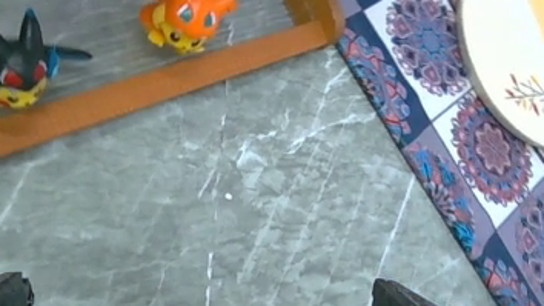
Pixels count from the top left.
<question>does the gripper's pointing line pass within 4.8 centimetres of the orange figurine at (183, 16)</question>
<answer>No.</answer>
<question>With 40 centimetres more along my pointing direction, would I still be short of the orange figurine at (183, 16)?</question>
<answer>No.</answer>
